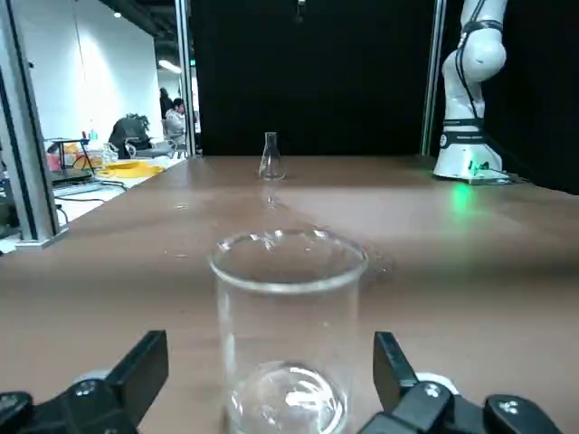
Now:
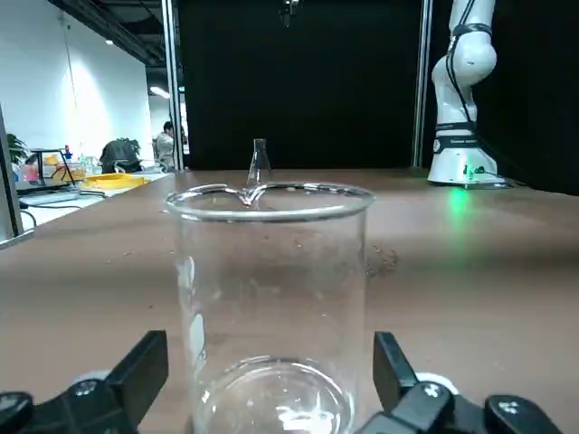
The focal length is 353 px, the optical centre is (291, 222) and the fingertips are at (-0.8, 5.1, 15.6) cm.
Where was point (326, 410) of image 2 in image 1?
[325, 405]
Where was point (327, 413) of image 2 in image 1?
[326, 408]
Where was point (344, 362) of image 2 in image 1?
[341, 369]
